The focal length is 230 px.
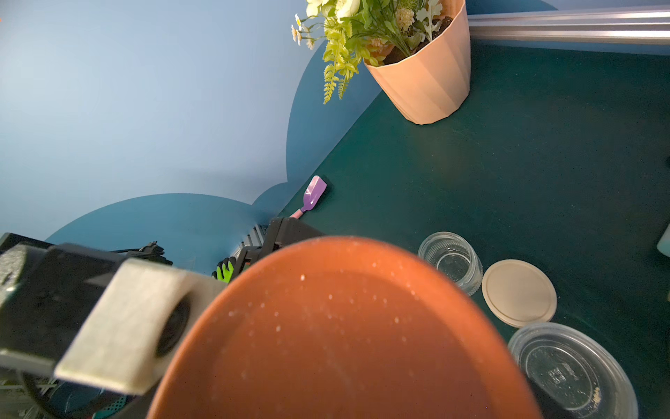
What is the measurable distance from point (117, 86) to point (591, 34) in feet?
2.77

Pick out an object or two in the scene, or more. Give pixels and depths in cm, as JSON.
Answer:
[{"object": "loose beige lid", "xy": [519, 292], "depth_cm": 31.0}, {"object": "peach flowerpot", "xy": [424, 79], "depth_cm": 42.7}]

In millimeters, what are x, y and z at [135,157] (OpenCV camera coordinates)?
(-464, -83, 545)

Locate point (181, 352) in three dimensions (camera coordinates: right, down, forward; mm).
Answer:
(-38, 36, 57)

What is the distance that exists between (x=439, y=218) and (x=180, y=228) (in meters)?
0.68

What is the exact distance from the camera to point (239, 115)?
1.958ft

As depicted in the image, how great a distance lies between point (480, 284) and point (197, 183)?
26.36 inches

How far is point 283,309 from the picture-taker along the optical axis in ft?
0.20

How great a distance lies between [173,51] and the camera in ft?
1.58

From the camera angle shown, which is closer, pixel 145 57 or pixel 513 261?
pixel 513 261

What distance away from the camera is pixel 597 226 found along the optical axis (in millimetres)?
303

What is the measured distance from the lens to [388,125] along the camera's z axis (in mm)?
616

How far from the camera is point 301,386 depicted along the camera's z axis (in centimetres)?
5.4

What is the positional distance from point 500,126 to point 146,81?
0.71 m

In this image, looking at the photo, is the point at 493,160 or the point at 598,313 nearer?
the point at 598,313

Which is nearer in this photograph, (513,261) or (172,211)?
(513,261)

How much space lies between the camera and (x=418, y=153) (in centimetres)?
52.1

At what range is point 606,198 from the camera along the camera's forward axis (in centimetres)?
31.0
